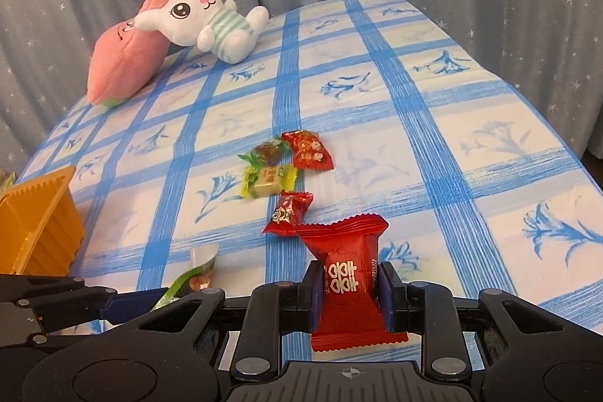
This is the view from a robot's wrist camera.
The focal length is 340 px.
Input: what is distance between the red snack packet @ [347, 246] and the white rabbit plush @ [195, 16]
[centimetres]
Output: 42.8cm
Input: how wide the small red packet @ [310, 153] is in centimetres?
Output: 2.6cm
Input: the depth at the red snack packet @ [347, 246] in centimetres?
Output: 13.7cm
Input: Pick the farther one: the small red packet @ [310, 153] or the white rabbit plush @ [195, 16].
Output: the white rabbit plush
